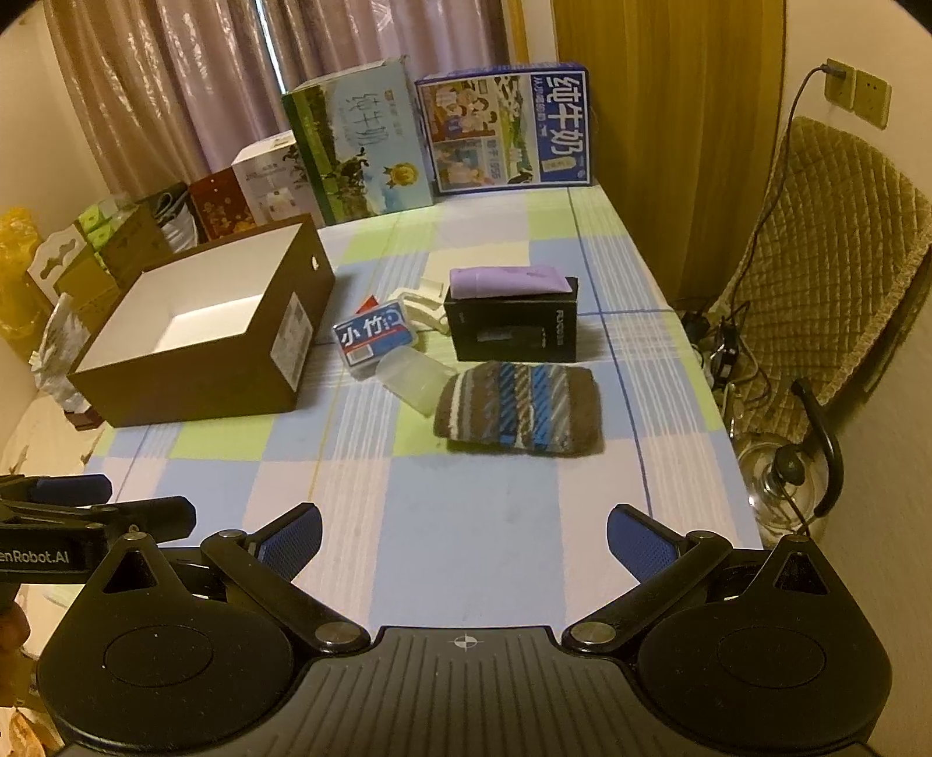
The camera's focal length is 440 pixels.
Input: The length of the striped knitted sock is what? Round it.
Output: 0.15 m
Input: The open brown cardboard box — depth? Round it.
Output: 0.39 m
